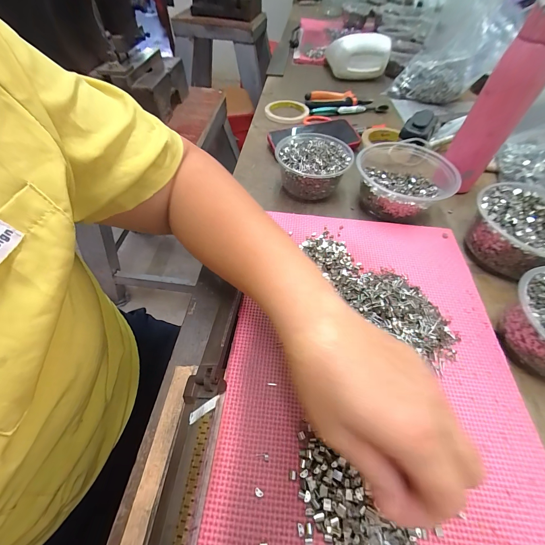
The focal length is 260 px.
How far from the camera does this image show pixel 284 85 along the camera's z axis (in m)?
0.756

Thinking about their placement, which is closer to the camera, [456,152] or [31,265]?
[31,265]

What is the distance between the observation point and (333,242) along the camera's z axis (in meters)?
0.333

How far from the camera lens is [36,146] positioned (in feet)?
0.464

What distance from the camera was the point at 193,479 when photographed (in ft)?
0.620

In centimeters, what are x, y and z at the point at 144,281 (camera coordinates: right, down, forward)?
(-47.5, 3.2, 96.8)

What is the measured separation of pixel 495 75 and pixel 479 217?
181 millimetres

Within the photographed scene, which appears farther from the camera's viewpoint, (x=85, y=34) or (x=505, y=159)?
(x=85, y=34)

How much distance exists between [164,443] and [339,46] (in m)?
0.898

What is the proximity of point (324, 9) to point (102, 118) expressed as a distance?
4.577 ft

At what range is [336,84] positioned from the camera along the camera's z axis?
72.1 cm

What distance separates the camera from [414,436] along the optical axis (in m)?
0.122

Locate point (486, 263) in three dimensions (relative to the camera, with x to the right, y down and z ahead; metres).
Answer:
(0.271, -0.011, 0.330)

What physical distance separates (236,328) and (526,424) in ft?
0.886

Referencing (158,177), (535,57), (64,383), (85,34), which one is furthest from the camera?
(85,34)

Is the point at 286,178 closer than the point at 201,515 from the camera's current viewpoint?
No

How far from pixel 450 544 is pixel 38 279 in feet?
1.039

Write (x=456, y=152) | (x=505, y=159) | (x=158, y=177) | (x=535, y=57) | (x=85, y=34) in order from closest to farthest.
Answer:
1. (x=158, y=177)
2. (x=535, y=57)
3. (x=456, y=152)
4. (x=505, y=159)
5. (x=85, y=34)

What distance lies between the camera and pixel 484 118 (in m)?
0.349

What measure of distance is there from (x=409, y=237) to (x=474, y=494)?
0.267 metres

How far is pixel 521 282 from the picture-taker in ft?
0.851

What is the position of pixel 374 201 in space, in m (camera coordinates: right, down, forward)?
(0.145, -0.101, 0.370)

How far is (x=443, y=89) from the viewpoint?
600 millimetres
